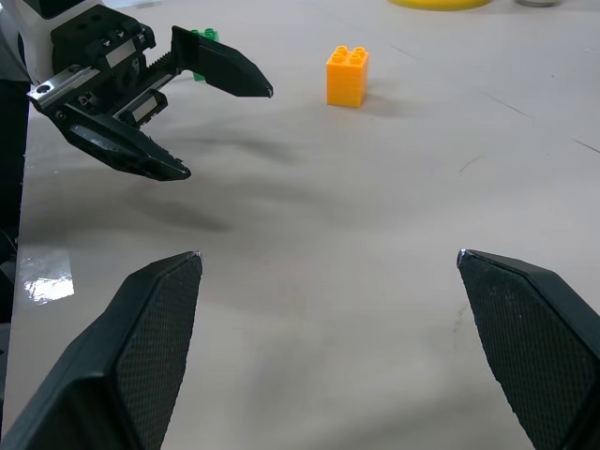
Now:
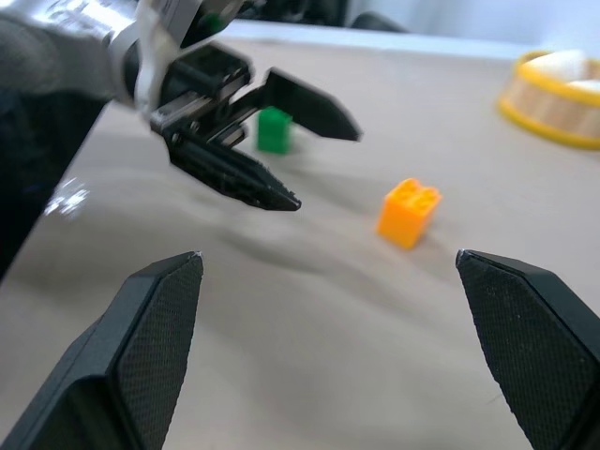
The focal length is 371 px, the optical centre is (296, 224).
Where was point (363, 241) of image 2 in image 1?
[318, 113]
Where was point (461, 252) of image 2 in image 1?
on the gripper
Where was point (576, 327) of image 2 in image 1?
on the gripper
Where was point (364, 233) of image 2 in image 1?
[317, 108]
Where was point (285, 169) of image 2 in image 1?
hidden
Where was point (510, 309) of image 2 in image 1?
on the gripper
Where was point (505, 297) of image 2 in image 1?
on the gripper
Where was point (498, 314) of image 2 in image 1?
on the gripper
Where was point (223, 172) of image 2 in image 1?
moved
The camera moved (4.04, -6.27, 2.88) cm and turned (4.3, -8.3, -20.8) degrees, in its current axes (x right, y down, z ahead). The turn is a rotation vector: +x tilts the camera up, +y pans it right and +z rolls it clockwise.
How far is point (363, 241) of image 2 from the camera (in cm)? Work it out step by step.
Match in image 1: (318, 113)
Lens distortion: small
Without the rotation = (318, 113) rotated by (-4.3, 8.3, 20.8) degrees = (404, 164)
Disparity in y = 164 - 241 = -77 px
Pixels from centre = 164 - 224 = -60 px
Depth = (focal length × move down - pixels from centre × move ahead) / disparity = (371 × (-6.27) - (-60) × 2.88) / (-77) = (-2326.17 - (-172.8)) / (-77) = -2153.37 / (-77) = 28.0 cm
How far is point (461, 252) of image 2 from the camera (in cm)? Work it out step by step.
Match in image 1: it moves with the camera, so can't triangulate
Depth by eye ≈ 10.3 cm
